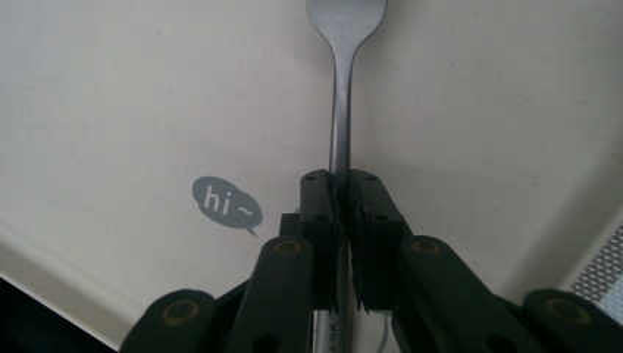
In this photo, of the spot at (153, 115) and the spot at (434, 205), the one closer to the camera is the spot at (434, 205).
The z-distance from the camera to the spot at (423, 15) is 10 cm.
The spot at (456, 94) sits 11 cm from the camera.
